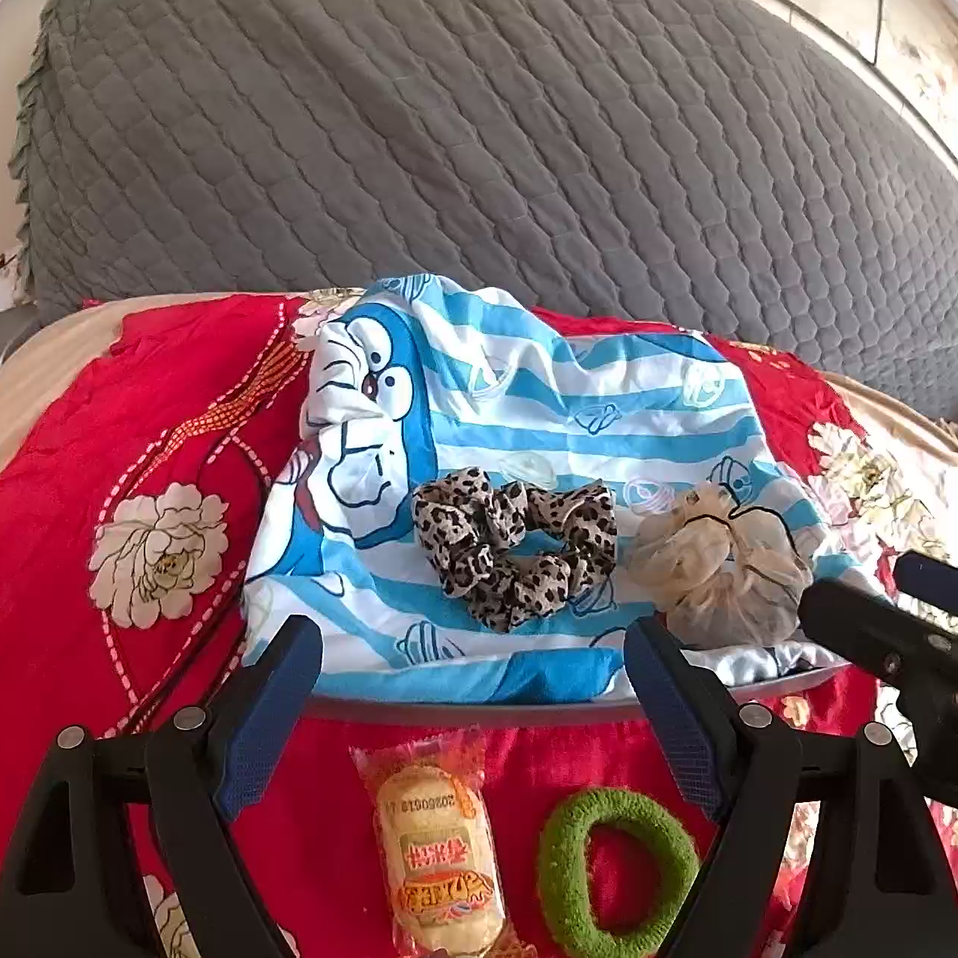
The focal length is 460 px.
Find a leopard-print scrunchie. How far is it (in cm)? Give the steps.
Position in the image: (469, 522)
Edge pixels: (436, 569), (612, 500)
Span in pixels = sqrt((612 - 436)**2 + (569 - 500)**2) = 189 px
True span ~ 8.8 cm
Depth = focal length * true span / span in pixels = 460 * 8.8 / 189 = 21.4 cm
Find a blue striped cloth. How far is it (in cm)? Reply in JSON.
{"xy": [436, 377], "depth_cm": 28.5}
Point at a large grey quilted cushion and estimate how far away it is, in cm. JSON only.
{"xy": [644, 151], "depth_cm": 40.0}
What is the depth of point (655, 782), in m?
0.169
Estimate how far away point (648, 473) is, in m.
0.300
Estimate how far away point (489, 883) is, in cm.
12.6
